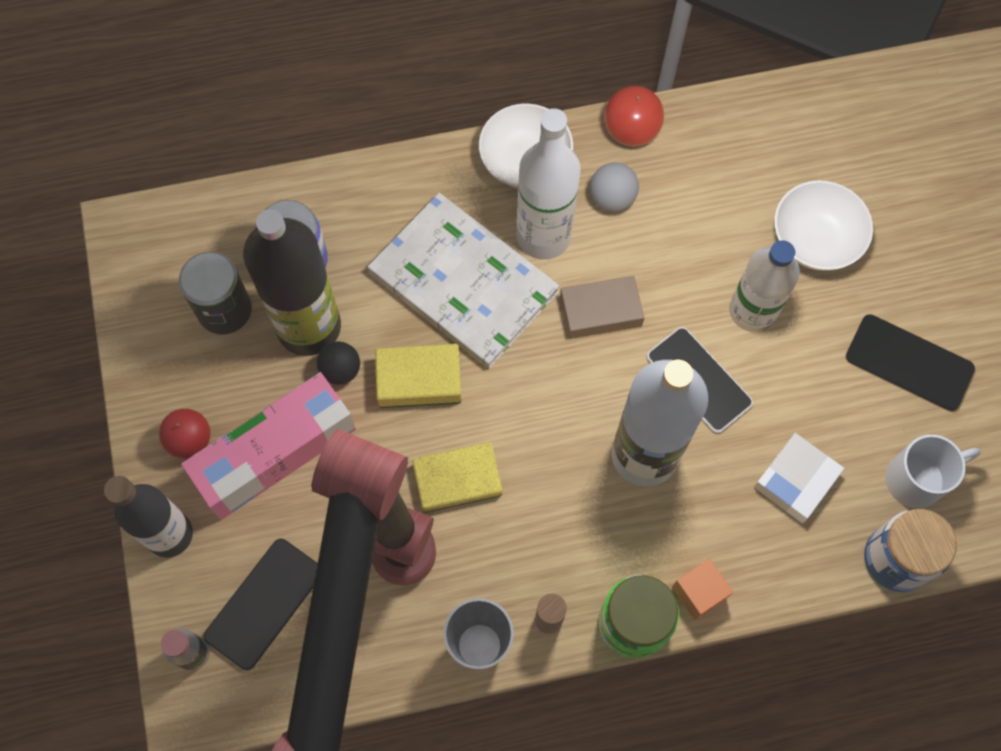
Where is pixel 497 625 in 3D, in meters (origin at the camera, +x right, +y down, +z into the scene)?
(-0.004, 0.301, 1.517)

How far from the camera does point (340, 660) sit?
110.0cm

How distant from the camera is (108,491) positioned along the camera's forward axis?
1.375 meters

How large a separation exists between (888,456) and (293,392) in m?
0.769

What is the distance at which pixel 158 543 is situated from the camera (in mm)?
1510

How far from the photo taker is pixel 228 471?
1550 millimetres

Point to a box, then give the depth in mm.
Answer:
[799, 477], 1594 mm

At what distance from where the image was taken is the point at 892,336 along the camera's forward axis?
168.0 centimetres

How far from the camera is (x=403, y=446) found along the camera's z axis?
5.360 ft

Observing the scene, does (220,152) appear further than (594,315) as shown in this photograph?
Yes

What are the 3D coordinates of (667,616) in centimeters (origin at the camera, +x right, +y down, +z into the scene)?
(19.4, 27.9, 146.0)

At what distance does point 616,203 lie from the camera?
1.701m

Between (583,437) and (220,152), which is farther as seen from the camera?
(220,152)

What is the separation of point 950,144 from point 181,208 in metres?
1.084

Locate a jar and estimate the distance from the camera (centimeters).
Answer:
[638, 617], 146.0 centimeters

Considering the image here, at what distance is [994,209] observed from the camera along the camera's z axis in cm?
175.2

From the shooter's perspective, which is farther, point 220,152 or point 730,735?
point 220,152

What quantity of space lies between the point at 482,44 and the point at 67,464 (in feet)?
3.952

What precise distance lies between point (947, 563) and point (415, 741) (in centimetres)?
107.4
